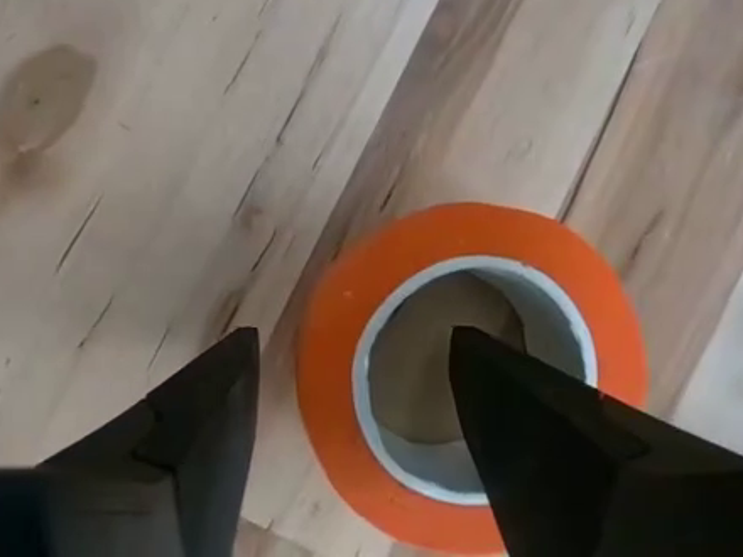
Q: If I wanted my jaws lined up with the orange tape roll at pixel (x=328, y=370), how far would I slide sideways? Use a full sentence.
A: The TCP must translate sideways to align with the orange tape roll at pixel (x=328, y=370), by 0.7 cm left.
